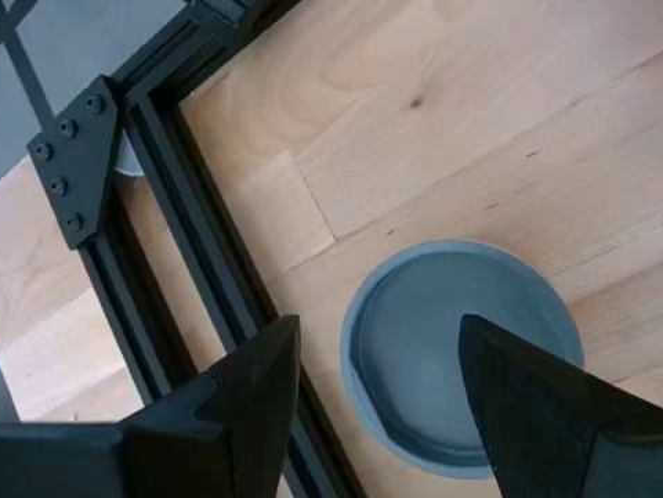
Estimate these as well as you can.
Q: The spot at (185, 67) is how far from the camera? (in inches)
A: About 7.9in.
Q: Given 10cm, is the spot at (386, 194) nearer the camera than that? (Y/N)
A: N
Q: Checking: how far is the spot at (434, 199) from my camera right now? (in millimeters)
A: 173mm, roughly.
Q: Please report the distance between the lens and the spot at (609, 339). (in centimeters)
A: Its depth is about 15.3cm.
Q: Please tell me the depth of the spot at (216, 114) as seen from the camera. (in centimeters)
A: Looks like 20.8cm.
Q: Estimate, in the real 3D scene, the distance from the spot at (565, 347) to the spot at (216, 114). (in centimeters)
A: About 17.3cm, straight-line.
